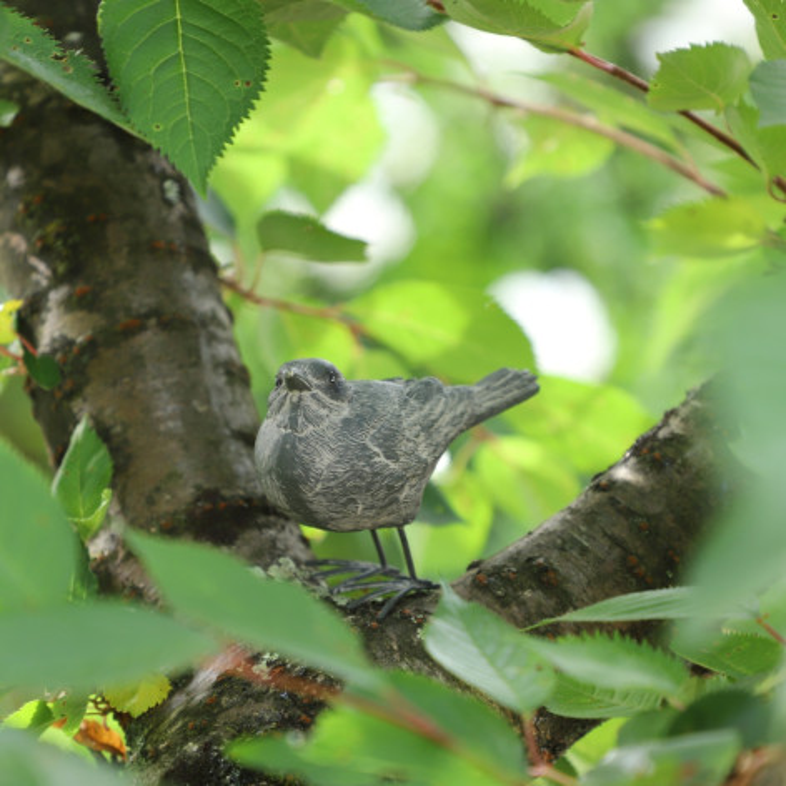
How much farther than the green leaf at x=250, y=605 is the twig at x=580, y=124 from the camera?
529 mm

How far is the gray bird figurine from me, looking through this camera?
687 mm

Which of these is closer to the viewer: pixel x=490, y=7 or pixel x=64, y=333?
pixel x=490, y=7

